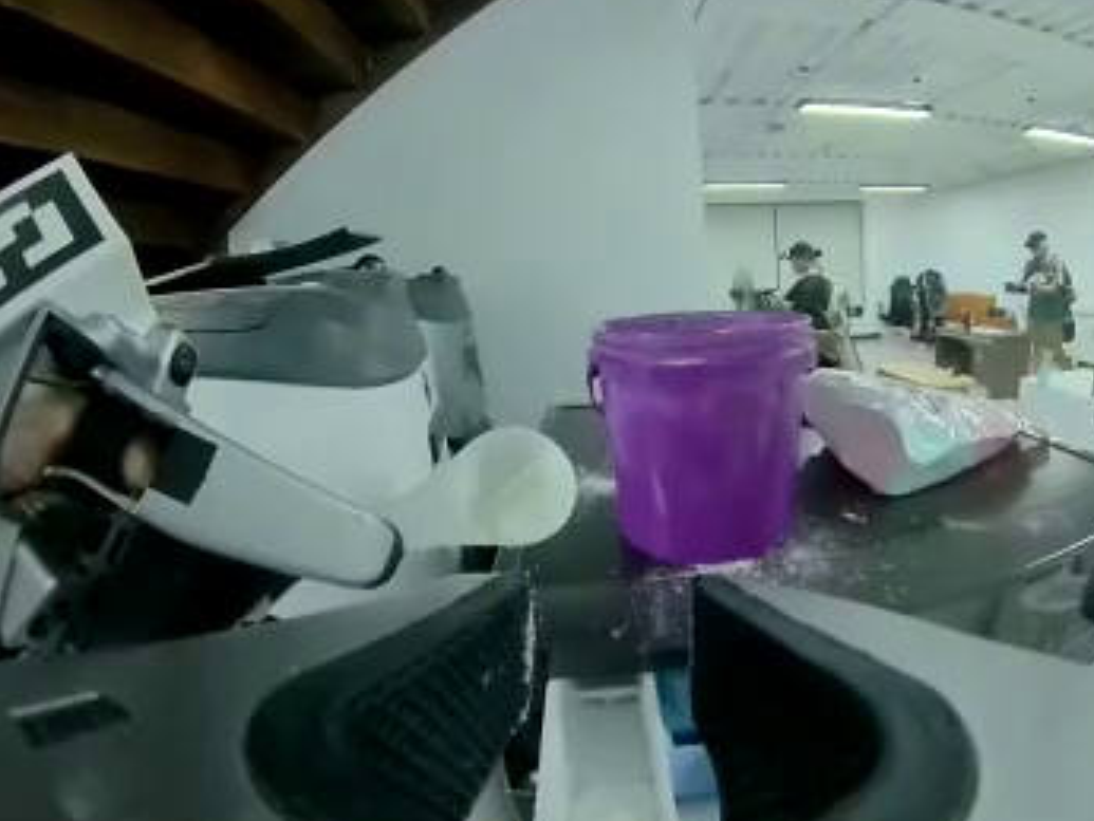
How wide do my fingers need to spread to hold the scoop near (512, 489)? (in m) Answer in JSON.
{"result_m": 0.038}
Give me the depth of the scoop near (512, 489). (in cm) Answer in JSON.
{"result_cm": 17.4}
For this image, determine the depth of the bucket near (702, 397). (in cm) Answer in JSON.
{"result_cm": 29.1}
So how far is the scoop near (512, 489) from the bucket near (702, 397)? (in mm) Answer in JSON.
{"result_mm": 151}
